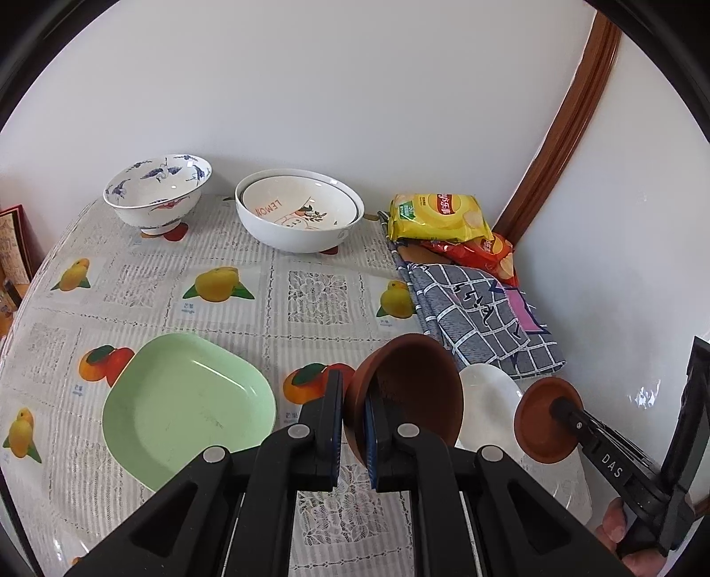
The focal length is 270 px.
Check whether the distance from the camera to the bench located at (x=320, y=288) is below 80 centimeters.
yes
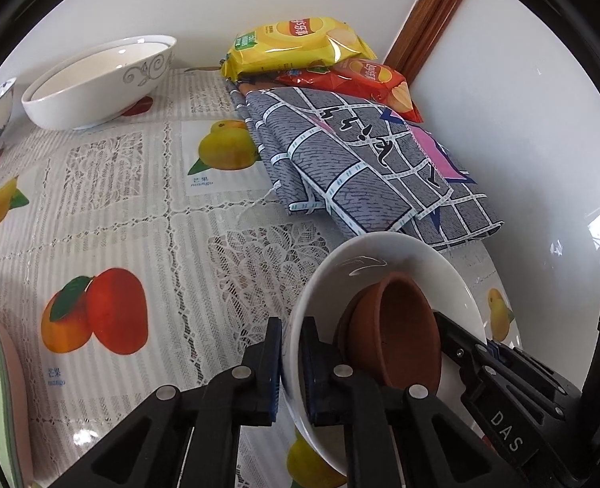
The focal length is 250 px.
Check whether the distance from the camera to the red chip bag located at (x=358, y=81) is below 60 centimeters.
yes
